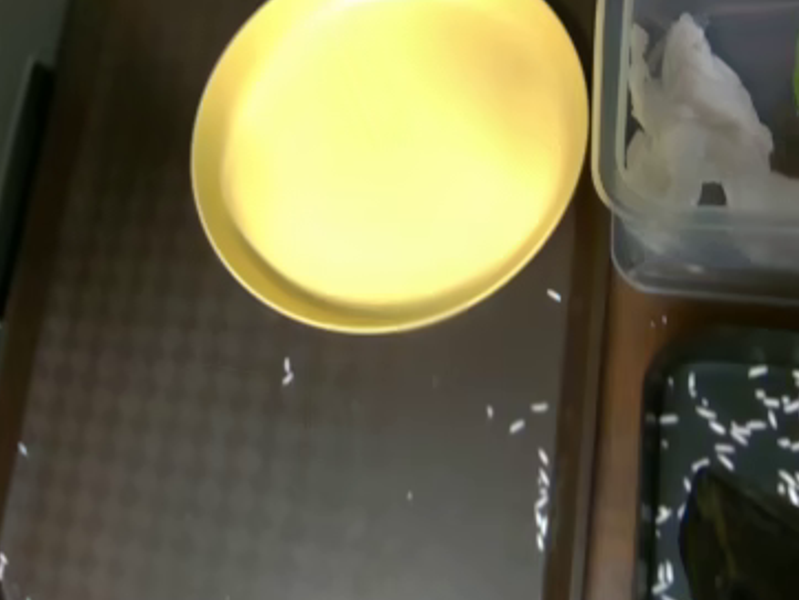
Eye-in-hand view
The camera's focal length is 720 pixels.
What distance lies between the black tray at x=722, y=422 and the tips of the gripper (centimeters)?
About 23.4 cm
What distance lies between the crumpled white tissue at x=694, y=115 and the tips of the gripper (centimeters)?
About 25.1 cm
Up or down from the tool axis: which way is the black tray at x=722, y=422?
Down
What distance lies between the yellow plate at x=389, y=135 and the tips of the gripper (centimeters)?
About 26.8 cm
